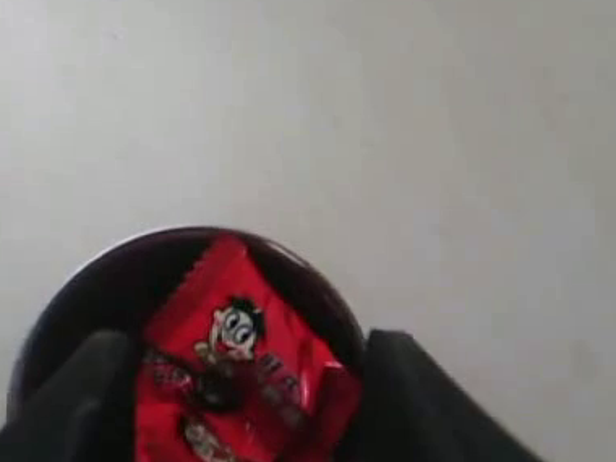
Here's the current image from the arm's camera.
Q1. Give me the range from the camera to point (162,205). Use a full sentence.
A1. In camera coordinates, point (162,205) has a depth of 24.0 cm.

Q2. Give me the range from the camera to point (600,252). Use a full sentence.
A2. In camera coordinates, point (600,252) has a depth of 25.5 cm.

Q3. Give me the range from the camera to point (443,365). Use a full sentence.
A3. In camera coordinates, point (443,365) has a depth of 23.5 cm.

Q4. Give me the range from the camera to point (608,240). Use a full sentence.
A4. In camera coordinates, point (608,240) has a depth of 25.7 cm.

